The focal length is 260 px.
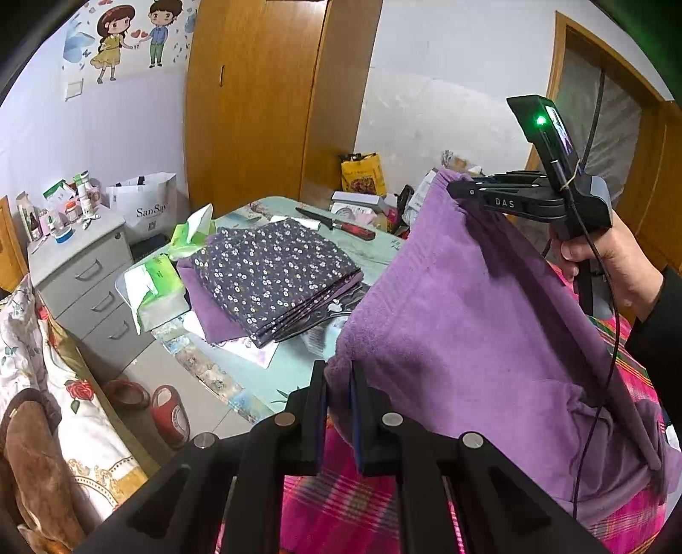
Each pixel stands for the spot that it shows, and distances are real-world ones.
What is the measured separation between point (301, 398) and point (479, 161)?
1.442 meters

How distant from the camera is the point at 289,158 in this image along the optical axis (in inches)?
37.65

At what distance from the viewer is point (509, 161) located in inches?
39.16

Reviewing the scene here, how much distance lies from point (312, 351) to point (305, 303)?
0.073 meters

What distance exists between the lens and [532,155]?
902 mm

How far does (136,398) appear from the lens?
685 mm

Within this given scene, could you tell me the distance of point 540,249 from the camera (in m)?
1.342

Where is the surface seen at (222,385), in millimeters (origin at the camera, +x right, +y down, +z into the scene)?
(-154, 119, 311)

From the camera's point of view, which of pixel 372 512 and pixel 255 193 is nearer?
pixel 372 512

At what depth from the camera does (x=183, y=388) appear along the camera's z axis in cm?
80.1

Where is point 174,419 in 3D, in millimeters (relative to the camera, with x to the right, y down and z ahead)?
(-556, 420, 683)

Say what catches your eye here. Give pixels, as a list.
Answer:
- pants (478,324)

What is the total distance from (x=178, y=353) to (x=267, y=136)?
98.0 cm

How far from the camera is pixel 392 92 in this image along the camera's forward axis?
108.1 centimetres

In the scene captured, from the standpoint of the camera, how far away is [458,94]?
3.035 ft

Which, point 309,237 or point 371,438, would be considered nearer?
point 371,438

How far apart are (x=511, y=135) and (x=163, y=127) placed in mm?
1888

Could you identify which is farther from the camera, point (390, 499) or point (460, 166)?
point (460, 166)
